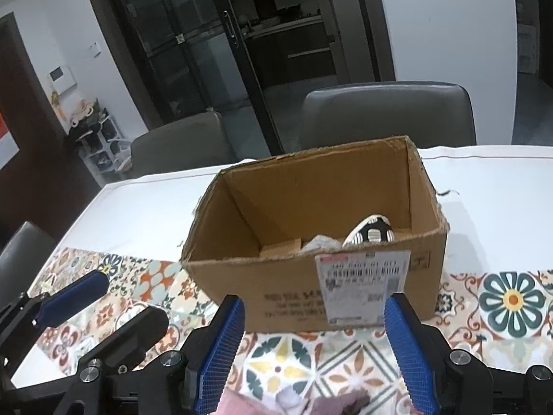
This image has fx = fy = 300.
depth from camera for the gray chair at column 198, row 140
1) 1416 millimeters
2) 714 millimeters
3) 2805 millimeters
2)
